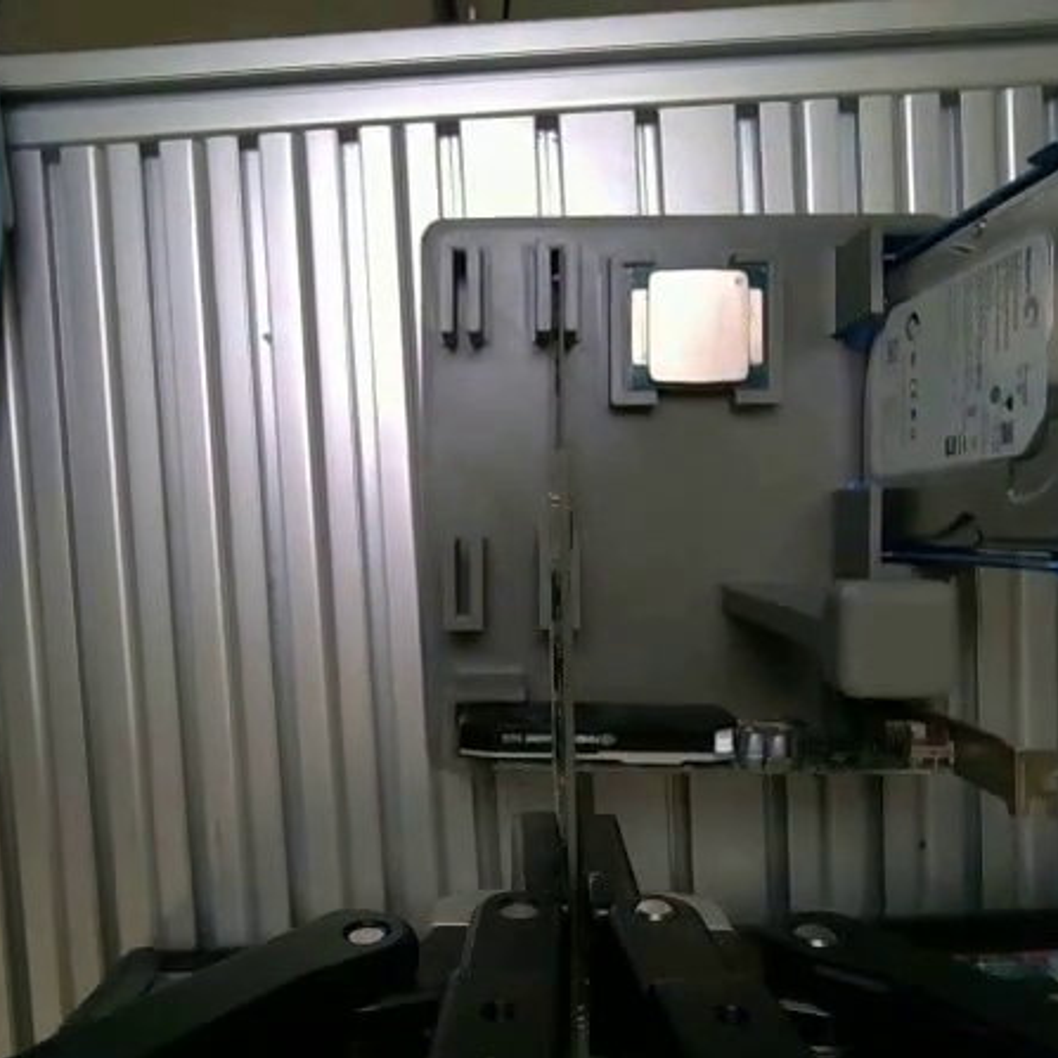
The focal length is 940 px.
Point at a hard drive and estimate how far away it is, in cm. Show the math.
Location: (1028, 360)
Edges: (1027, 551), (1035, 184)
Size in the image = √((1035 - 1027)² + (551 - 184)²) = 367 px
True size ≈ 9.8 cm
Distance from the camera = focal length × true size / size in the image = 940 × 9.8 / 367 = 25.1 cm
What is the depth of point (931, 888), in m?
0.380
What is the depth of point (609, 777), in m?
0.382
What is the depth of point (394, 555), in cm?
37.8
